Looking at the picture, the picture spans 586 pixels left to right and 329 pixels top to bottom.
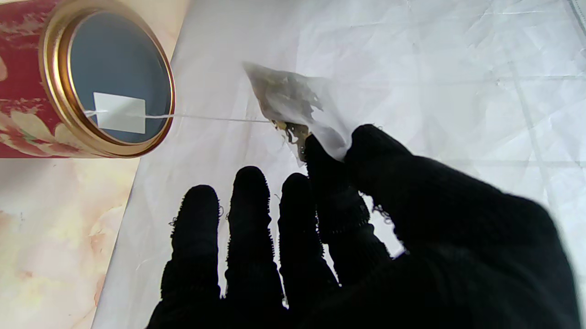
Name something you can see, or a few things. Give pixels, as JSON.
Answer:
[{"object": "tea bag", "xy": [293, 103]}]

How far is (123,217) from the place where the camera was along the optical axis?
37.2 centimetres

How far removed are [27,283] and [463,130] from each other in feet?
1.745

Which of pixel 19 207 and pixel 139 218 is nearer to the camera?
pixel 19 207

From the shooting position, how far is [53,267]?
278 millimetres

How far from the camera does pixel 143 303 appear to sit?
1.017ft

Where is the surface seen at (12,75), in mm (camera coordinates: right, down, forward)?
(-143, -43, 122)

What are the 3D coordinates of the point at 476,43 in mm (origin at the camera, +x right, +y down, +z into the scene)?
(287, -190, 398)

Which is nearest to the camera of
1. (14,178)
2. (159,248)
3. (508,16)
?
(14,178)

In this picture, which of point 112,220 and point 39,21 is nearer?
point 39,21

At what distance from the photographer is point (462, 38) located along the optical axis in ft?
1.334

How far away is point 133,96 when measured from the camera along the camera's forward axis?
17.2 centimetres

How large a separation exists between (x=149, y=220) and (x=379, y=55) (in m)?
0.440

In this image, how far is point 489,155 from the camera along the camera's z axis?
30.3cm

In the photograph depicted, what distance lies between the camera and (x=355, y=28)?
1.487 ft

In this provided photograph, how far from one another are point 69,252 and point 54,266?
2.0 cm

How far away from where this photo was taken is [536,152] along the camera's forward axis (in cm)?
28.8

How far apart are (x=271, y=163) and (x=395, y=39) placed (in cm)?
30.7
